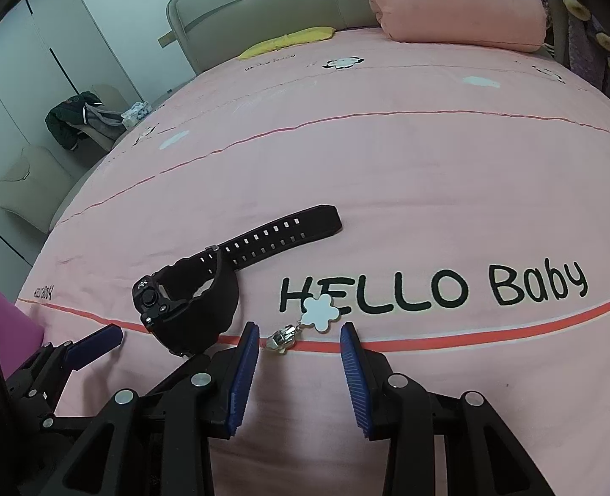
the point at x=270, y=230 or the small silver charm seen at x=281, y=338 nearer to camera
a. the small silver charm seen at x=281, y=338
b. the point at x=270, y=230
a. the small silver charm seen at x=281, y=338

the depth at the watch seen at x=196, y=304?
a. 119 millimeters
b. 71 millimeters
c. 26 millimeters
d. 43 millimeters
a. 119 millimeters

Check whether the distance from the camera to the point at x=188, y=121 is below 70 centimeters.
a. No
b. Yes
b. Yes

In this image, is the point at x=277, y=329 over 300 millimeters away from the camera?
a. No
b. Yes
a. No

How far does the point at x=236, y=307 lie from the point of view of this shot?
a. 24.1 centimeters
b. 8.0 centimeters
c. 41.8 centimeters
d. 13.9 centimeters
d. 13.9 centimeters

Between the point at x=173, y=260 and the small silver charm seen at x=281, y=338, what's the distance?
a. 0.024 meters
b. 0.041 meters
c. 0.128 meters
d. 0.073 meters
c. 0.128 meters

